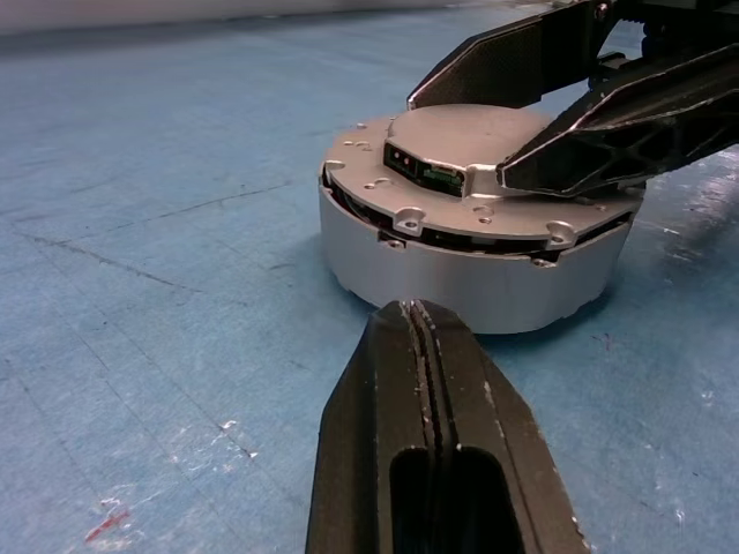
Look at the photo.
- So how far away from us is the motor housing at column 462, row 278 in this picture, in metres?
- around 0.110 metres
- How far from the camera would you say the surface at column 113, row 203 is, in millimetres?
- around 188 millimetres
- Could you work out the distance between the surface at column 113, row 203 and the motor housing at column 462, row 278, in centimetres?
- around 15.3 centimetres
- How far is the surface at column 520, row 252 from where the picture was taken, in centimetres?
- around 10.7 centimetres
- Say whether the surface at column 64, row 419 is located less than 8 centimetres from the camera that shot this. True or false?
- false
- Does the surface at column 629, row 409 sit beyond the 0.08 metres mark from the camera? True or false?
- true
